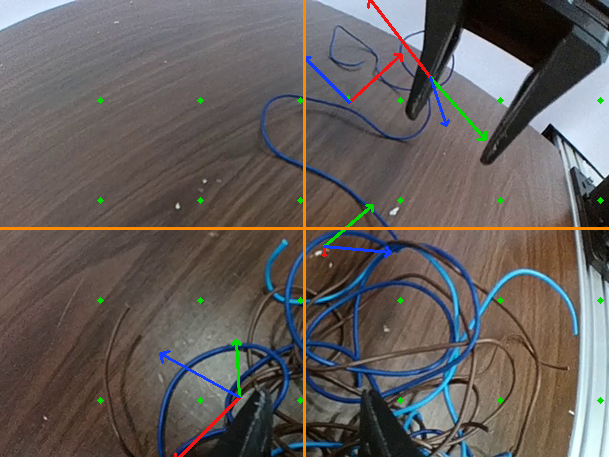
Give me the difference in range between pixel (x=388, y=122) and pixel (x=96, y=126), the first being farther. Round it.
8 centimetres

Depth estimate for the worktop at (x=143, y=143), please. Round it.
17 centimetres

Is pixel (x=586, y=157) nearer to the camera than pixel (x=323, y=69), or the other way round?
pixel (x=323, y=69)

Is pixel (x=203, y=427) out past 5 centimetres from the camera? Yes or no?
yes

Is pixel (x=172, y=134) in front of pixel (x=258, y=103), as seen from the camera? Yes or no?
yes

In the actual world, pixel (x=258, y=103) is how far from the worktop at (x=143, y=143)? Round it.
9 centimetres

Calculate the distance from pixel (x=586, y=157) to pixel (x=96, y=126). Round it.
68 centimetres

